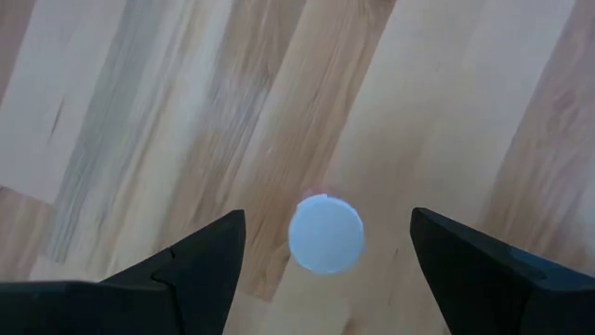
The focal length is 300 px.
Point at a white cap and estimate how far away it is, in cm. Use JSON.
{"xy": [326, 237], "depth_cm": 11.1}
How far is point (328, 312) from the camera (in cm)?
17.6
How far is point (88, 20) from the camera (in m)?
0.16
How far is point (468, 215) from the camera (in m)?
0.17
